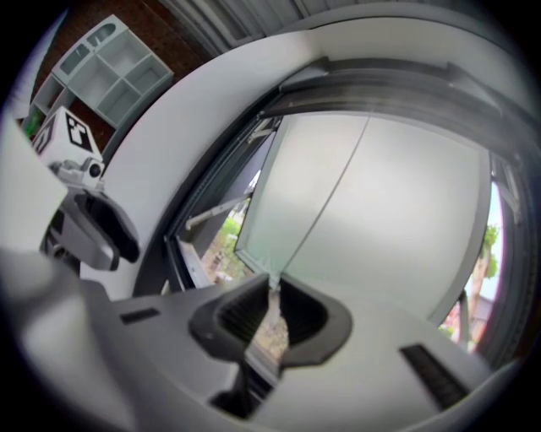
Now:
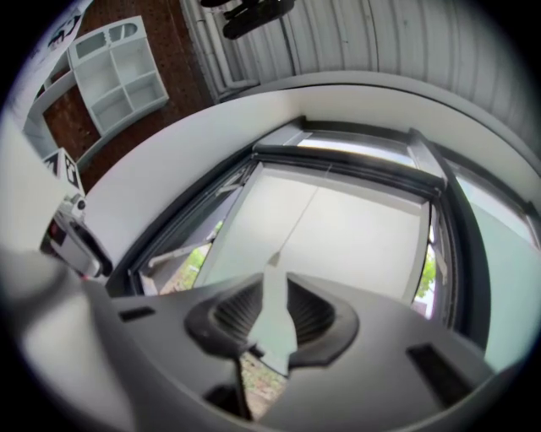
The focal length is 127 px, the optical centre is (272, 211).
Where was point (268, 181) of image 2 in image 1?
[304, 123]
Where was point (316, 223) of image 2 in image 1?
[370, 156]
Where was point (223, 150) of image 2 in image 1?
[247, 95]
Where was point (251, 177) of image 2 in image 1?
[283, 122]
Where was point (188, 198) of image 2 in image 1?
[218, 149]
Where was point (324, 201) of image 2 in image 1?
[375, 131]
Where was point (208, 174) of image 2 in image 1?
[235, 121]
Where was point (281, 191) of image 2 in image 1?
[321, 128]
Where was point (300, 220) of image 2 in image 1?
[351, 155]
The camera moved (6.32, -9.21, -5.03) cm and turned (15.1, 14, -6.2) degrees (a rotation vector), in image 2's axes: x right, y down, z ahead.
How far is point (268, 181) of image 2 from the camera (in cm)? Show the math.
In image 1: (304, 123)
Lens distortion: too large to triangulate
Estimated depth ≈ 65.5 cm
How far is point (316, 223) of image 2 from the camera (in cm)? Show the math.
In image 1: (370, 156)
Lens distortion: too large to triangulate
Estimated depth ≈ 47.6 cm
